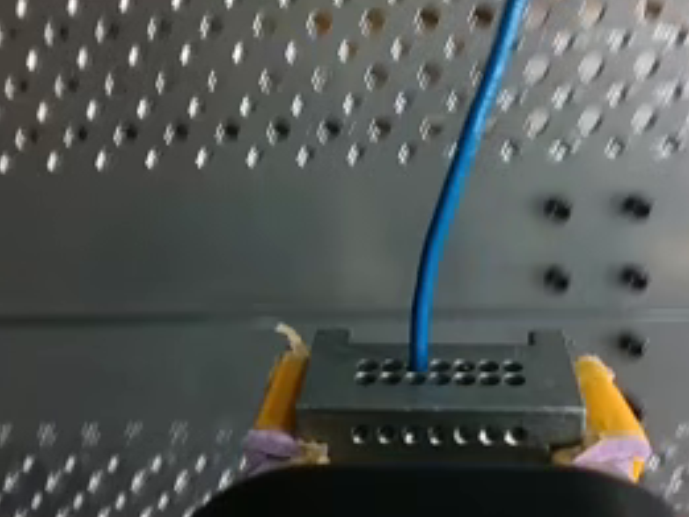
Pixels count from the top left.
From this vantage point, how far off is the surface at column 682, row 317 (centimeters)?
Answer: 30.9 cm.
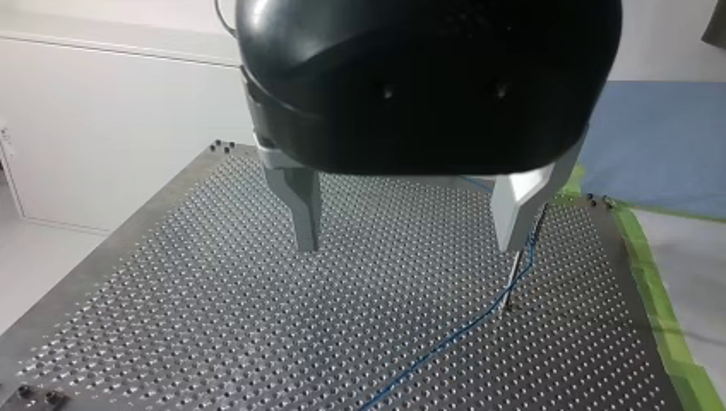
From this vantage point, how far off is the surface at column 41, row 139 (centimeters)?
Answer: 174.8 cm.
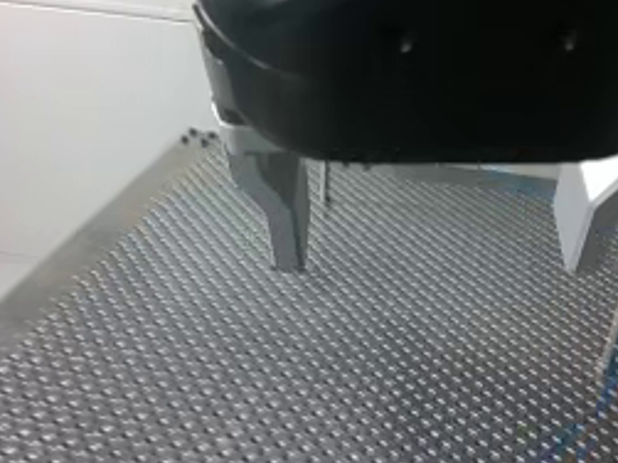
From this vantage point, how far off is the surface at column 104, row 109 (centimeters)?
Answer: 171.7 cm.
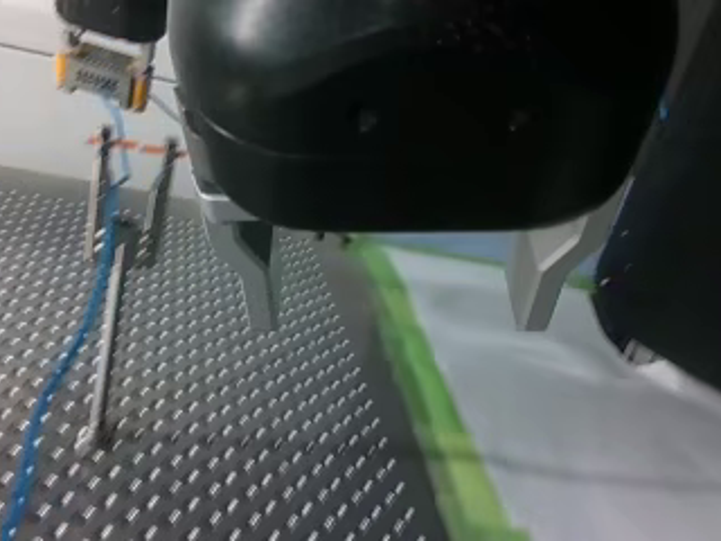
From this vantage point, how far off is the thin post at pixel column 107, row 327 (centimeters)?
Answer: 33.9 cm.
